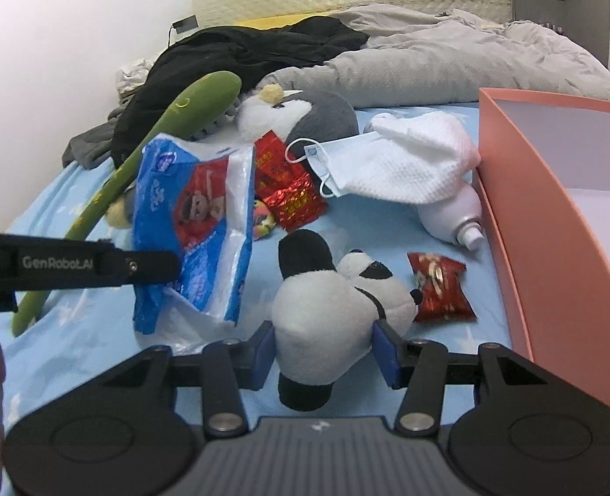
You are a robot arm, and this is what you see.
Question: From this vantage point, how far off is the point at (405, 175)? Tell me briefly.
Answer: 267 mm.

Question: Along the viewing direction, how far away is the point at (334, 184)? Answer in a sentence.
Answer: The depth is 289 mm.

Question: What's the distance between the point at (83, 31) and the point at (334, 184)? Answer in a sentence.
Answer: They're about 1865 mm apart.

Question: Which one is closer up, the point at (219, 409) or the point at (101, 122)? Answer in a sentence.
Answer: The point at (219, 409) sits closer.

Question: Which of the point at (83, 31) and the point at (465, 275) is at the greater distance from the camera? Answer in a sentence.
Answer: The point at (83, 31) lies farther out.

